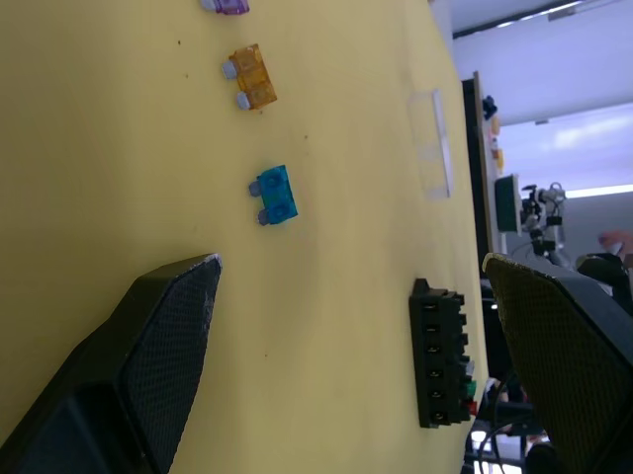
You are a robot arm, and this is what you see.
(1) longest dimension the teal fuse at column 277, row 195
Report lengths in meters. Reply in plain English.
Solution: The longest side of the teal fuse at column 277, row 195 is approximately 0.017 meters.
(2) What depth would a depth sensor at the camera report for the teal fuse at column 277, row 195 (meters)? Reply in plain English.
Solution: The distance from the camera to the teal fuse at column 277, row 195 is 0.126 meters.
